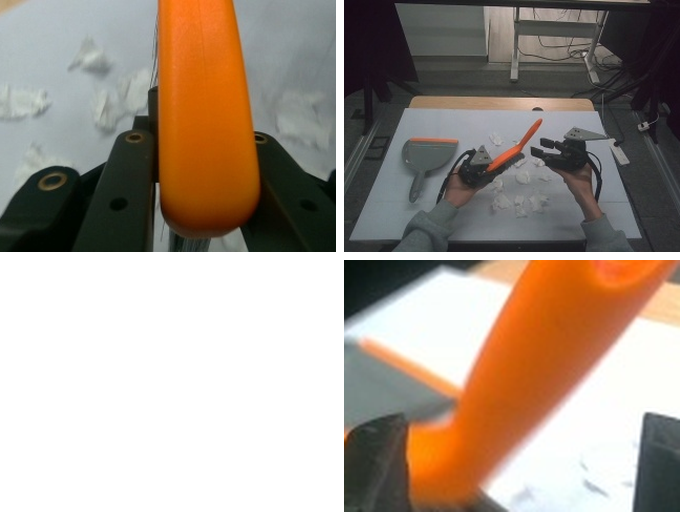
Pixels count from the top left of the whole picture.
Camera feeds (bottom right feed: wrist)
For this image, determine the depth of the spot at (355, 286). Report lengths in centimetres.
67.9 centimetres
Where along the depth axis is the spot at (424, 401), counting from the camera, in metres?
0.447 metres
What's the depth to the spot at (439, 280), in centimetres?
64.5 centimetres
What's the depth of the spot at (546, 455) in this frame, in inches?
14.4 inches
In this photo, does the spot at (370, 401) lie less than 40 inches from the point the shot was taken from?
Yep
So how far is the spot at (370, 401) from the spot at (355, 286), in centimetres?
26.3 centimetres
